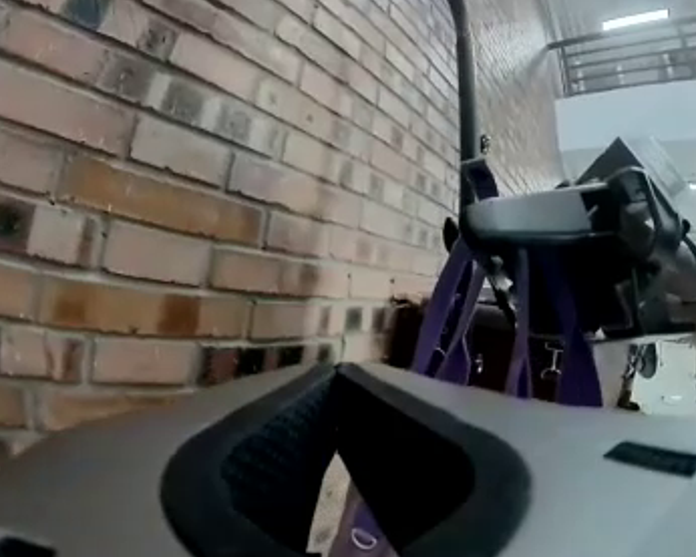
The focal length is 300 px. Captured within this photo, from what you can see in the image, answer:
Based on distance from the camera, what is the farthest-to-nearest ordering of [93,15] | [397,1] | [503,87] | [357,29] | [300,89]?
[503,87] → [397,1] → [357,29] → [300,89] → [93,15]

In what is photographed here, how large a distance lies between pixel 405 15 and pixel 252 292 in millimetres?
757

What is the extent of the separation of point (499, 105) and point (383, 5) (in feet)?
2.92

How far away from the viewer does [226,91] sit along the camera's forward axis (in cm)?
33.0

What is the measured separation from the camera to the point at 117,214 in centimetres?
27.4

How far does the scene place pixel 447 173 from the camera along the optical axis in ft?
2.58

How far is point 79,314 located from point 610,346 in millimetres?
705

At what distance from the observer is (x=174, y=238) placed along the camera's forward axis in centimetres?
32.3

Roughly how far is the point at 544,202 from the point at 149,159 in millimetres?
376

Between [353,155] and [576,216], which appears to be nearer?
[576,216]

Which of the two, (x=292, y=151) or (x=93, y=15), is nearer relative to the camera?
(x=93, y=15)

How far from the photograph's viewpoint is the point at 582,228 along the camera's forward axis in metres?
0.16

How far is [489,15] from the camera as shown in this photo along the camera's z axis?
42.27 inches

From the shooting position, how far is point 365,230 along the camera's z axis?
56.2 cm

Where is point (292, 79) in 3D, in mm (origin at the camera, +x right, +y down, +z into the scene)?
(-86, -304, 396)

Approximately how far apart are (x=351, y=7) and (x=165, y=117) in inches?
17.84

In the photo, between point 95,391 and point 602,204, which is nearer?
point 602,204

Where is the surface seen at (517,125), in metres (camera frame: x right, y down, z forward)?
(0.940, -0.793, 1.384)

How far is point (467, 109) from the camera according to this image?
32.9cm

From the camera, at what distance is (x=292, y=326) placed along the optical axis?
0.47 meters

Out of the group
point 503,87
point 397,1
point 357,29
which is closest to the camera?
point 357,29

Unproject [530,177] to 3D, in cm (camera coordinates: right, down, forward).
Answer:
(111.9, -57.1, 162.1)

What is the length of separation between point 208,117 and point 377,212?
35.6 cm
